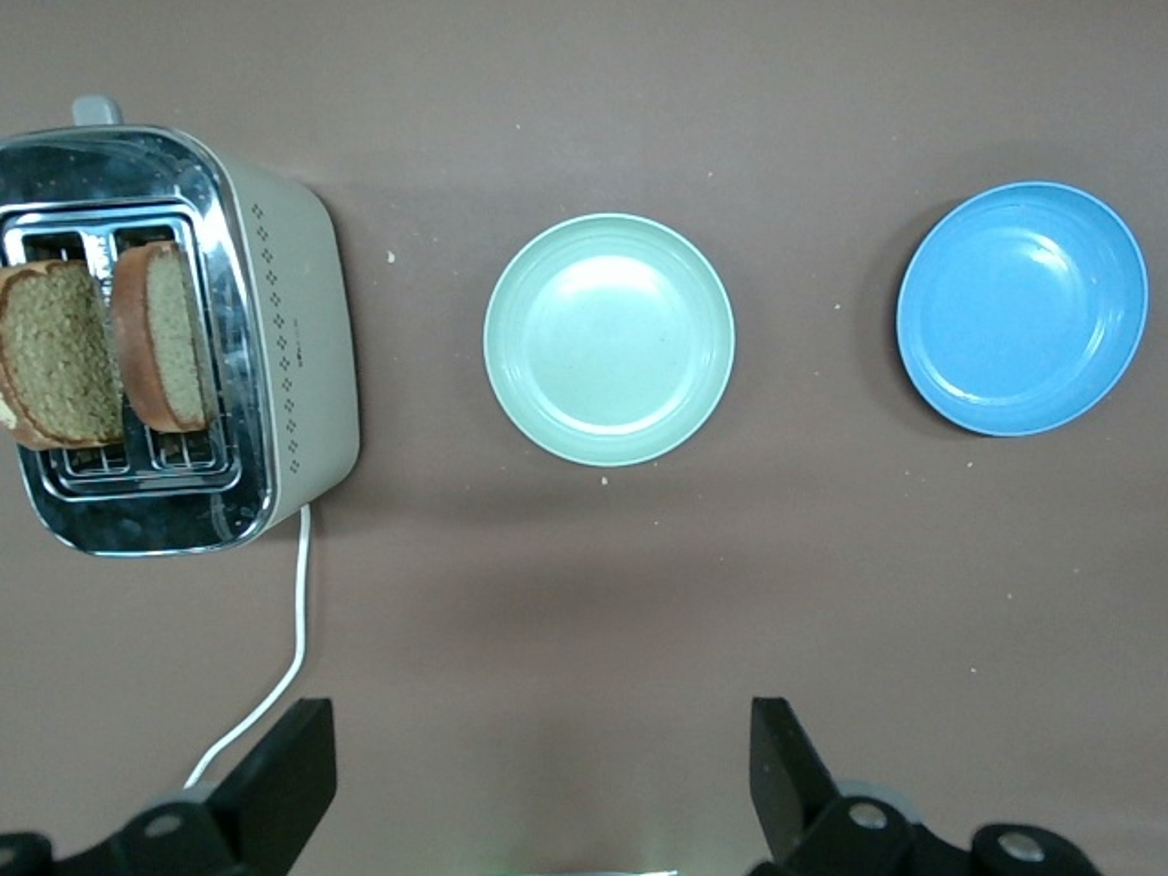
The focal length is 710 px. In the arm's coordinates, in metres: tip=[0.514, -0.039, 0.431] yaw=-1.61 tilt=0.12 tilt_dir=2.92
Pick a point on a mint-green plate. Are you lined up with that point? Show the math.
Mint-green plate: pixel (610, 320)
Spot straight below the gripper: (588, 411)
Gap right in the image ≈ 0.020 m
Gap up in the image ≈ 0.074 m
Image right, in the arm's axes = (cos(yaw), sin(yaw)) = (cos(-1.61), sin(-1.61)) = (-0.039, -0.999)
Image up, in the arm's axes = (-sin(yaw), cos(yaw)) = (0.999, -0.039)
Move = gap right * image right + gap up * image up = 0.020 * (-0.039, -0.999) + 0.074 * (0.999, -0.039) = (0.073, -0.023) m
New position = tip + move = (0.514, -0.039) + (0.073, -0.023) = (0.587, -0.062) m
Length of the move = sqrt(0.073^2 + (-0.023)^2) = 0.077 m
Lined up (within 0.02 m)? 0.077 >= 0.02, so no
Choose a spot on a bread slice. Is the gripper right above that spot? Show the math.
Bread slice: pixel (59, 382)
Spot straight below the gripper: (588, 411)
Gap right in the image ≈ -0.292 m
Gap up in the image ≈ 0.054 m
Image right, in the arm's axes = (cos(yaw), sin(yaw)) = (cos(-1.61), sin(-1.61)) = (-0.039, -0.999)
Image up, in the arm's axes = (-sin(yaw), cos(yaw)) = (0.999, -0.039)
Move = gap right * image right + gap up * image up = -0.292 * (-0.039, -0.999) + 0.054 * (0.999, -0.039) = (0.065, 0.290) m
New position = tip + move = (0.514, -0.039) + (0.065, 0.290) = (0.579, 0.251) m
Length of the move = sqrt(0.065^2 + 0.290^2) = 0.297 m
Lined up (within 0.02 m)? 0.297 >= 0.02, so no
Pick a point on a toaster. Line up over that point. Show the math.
Toaster: pixel (99, 187)
Spot straight below the gripper: (588, 411)
Gap right in the image ≈ -0.262 m
Gap up in the image ≈ 0.160 m
Image right, in the arm's axes = (cos(yaw), sin(yaw)) = (cos(-1.61), sin(-1.61)) = (-0.039, -0.999)
Image up, in the arm's axes = (-sin(yaw), cos(yaw)) = (0.999, -0.039)
Move = gap right * image right + gap up * image up = -0.262 * (-0.039, -0.999) + 0.160 * (0.999, -0.039) = (0.170, 0.255) m
New position = tip + move = (0.514, -0.039) + (0.170, 0.255) = (0.684, 0.216) m
Length of the move = sqrt(0.170^2 + 0.255^2) = 0.306 m
Lined up before moving (within 0.02 m)? 0.306 >= 0.02, so no
